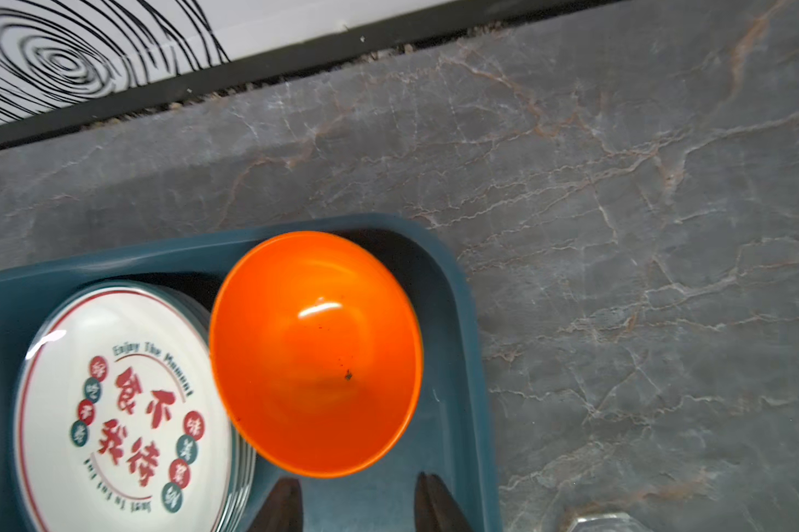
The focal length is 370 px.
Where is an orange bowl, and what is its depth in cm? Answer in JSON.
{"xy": [314, 325], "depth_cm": 21.1}
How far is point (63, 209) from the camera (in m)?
0.34
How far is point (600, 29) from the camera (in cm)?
23.0
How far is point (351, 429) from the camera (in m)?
0.19
